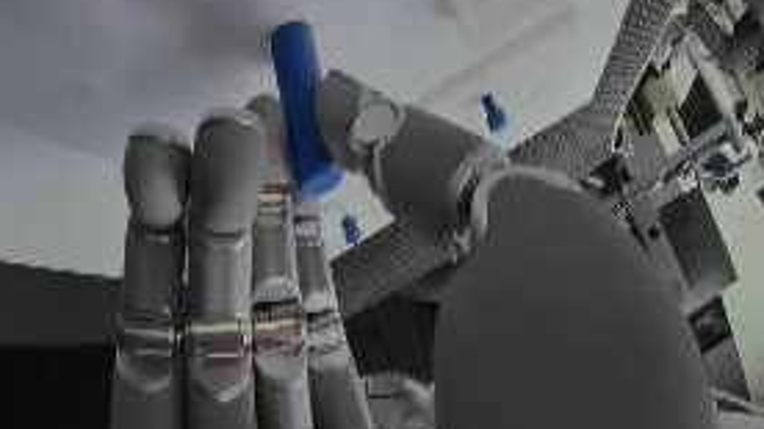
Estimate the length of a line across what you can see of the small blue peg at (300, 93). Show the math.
Actual size ≈ 5.0 cm
Edges: (286, 23), (320, 191)
Size in pixels = √((320 − 286)² + (191 − 23)²) = 171 px
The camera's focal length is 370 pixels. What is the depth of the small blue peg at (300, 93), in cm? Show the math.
Distance = focal length × actual size / size in pixels = 370 × 5.0 / 171 = 10.8 cm
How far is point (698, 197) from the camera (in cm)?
109.3
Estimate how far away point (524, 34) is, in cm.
19.4
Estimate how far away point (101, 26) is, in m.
0.088
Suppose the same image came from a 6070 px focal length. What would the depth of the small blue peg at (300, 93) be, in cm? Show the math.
Distance = focal length × actual size / size in pixels = 6070 × 5.0 / 171 = 177.5 cm
